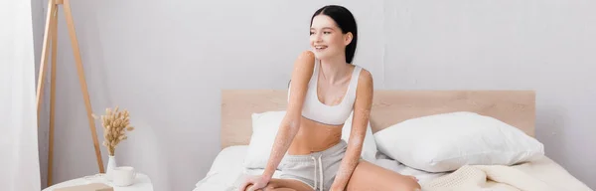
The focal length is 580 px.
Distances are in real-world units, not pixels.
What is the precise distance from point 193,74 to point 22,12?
2.78 ft

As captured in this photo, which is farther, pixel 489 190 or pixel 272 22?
pixel 272 22

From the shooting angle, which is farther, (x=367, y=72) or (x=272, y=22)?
(x=272, y=22)

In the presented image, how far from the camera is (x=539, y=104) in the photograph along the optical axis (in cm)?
281

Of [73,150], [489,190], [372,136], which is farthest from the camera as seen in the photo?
[73,150]

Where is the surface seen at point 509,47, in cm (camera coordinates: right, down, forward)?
(101, -23, 276)

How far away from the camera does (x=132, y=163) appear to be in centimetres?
287

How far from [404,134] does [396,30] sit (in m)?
0.65

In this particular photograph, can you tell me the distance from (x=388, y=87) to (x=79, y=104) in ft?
4.94

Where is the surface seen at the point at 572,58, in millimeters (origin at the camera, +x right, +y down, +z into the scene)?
(1305, -177, 2750)

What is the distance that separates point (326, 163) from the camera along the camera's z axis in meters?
1.74

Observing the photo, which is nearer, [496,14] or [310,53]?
[310,53]

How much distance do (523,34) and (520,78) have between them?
21 cm

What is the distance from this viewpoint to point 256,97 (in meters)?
2.70

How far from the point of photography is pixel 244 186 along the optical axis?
152 centimetres

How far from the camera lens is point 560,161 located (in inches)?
111

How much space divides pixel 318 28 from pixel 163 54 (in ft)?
4.24

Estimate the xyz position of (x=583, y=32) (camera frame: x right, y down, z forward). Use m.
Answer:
(1.35, -0.30, 2.73)

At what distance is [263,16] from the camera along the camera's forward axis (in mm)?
2771

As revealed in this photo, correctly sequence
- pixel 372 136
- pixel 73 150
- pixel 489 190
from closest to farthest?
pixel 489 190, pixel 372 136, pixel 73 150

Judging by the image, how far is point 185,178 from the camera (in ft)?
9.43

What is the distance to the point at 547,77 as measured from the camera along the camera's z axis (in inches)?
109

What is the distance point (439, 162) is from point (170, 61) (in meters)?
1.39
